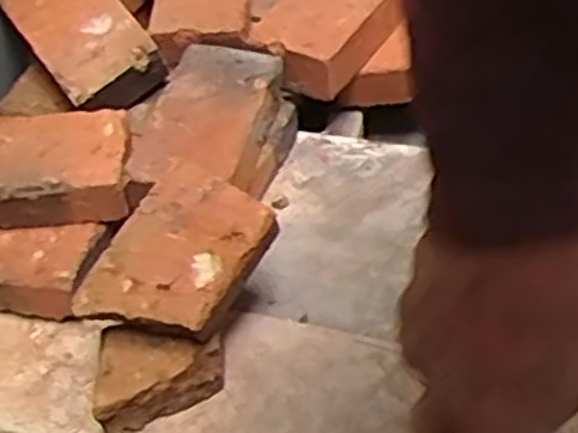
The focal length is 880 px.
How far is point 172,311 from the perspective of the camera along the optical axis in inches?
25.64

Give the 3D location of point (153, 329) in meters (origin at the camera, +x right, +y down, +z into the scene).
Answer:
(-0.105, 0.088, 0.682)

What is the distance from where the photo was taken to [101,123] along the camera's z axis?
78.6 centimetres

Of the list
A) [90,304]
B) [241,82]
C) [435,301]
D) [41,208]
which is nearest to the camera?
[435,301]

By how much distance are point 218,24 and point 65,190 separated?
25.7 centimetres

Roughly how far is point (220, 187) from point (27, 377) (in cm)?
22.8

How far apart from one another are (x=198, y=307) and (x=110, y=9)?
35.5 centimetres

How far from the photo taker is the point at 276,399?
0.699 metres

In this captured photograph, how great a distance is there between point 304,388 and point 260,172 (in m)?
0.226

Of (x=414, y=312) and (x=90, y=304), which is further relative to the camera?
(x=90, y=304)

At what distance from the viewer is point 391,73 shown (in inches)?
36.14

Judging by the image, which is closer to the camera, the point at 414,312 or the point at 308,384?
the point at 414,312

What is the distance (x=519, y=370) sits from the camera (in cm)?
32.8

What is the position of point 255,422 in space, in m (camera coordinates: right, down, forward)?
(-0.026, 0.161, 0.688)

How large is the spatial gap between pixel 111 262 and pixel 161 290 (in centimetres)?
4.4

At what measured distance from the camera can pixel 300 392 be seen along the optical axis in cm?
70.3

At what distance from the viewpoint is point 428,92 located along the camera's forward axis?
0.312m

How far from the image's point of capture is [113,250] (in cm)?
66.9

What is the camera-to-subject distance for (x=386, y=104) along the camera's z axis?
0.952m

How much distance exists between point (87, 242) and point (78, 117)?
118 mm

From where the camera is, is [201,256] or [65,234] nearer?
[201,256]

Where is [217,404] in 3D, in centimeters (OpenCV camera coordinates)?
(-5.7, 14.9, 69.8)

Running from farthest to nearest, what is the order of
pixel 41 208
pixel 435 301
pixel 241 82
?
1. pixel 241 82
2. pixel 41 208
3. pixel 435 301
